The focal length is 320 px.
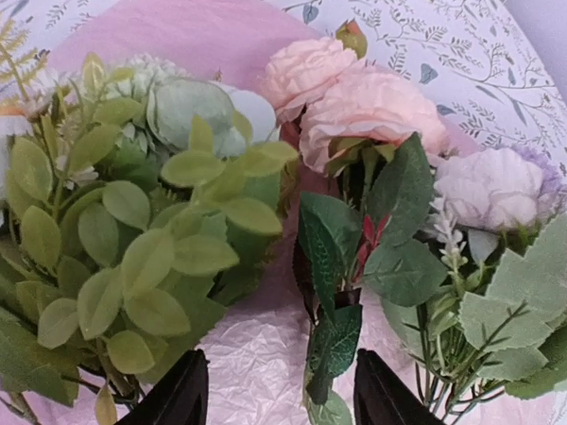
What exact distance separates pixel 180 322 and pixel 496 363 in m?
0.130

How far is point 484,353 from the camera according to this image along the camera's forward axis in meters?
0.111

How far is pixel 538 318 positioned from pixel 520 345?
16 millimetres

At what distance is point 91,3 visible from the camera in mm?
205

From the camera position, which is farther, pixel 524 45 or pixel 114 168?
pixel 524 45

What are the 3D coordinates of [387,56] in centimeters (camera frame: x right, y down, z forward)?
(9.1, -13.6, 24.8)

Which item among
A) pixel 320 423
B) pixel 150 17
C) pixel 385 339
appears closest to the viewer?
pixel 320 423

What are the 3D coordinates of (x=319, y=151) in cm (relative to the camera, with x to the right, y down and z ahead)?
(1.8, -3.0, 15.8)

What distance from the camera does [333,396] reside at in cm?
13.5

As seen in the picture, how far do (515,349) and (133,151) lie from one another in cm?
16.8

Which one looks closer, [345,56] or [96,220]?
[96,220]

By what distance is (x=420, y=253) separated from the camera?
121mm

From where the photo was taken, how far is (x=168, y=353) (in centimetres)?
9.2

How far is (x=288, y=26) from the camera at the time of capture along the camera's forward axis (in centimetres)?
23.4

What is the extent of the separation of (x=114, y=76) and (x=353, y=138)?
0.350 ft

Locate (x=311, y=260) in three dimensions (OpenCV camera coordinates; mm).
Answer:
(13, 22, 146)

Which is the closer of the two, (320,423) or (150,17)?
(320,423)

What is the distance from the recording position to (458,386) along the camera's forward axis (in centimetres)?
12.3

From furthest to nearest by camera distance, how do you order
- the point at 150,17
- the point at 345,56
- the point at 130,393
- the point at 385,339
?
the point at 150,17
the point at 385,339
the point at 345,56
the point at 130,393

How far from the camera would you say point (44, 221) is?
0.267 ft

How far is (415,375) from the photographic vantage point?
18.0 centimetres

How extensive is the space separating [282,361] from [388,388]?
0.360 feet

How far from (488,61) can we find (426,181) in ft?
0.960
